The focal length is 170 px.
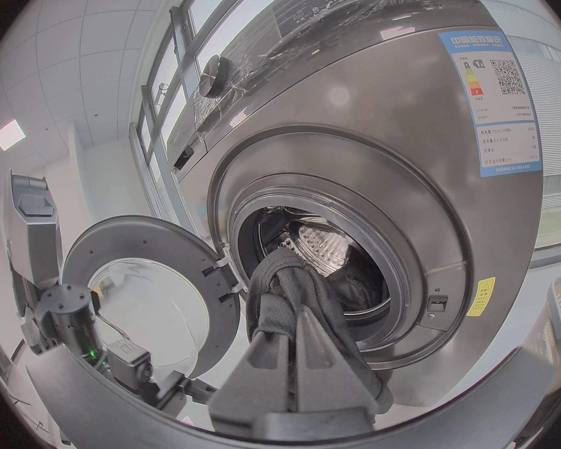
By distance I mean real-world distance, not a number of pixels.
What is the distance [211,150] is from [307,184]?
0.553 feet

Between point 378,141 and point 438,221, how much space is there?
84mm

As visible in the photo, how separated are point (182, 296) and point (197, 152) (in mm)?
297

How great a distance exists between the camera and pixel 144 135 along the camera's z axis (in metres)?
2.322

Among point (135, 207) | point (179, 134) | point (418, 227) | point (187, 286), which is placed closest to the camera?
point (418, 227)

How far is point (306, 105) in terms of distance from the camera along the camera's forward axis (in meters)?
0.127

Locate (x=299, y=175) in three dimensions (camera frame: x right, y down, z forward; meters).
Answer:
(0.021, -0.054, 0.176)

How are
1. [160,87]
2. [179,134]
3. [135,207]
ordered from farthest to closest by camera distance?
[135,207]
[160,87]
[179,134]

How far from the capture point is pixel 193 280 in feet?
1.096

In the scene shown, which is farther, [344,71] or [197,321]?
[197,321]

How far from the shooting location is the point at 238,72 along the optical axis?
0.142m

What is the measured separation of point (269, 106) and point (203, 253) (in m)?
0.309

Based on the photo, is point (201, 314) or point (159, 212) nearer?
point (201, 314)

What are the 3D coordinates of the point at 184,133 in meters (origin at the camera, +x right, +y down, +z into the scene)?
(-0.186, -0.171, 0.265)

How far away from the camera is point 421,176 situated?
0.099 meters

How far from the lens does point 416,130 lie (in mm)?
86

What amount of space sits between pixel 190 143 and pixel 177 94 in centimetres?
193.9

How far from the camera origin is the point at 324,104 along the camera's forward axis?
0.117 metres

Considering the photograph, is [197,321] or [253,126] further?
[197,321]

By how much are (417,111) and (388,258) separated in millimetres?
135

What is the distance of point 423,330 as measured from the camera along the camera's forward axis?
0.148 meters

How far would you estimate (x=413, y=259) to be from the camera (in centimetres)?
13.6

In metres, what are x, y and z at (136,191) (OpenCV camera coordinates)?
(-2.982, -0.648, 2.734)
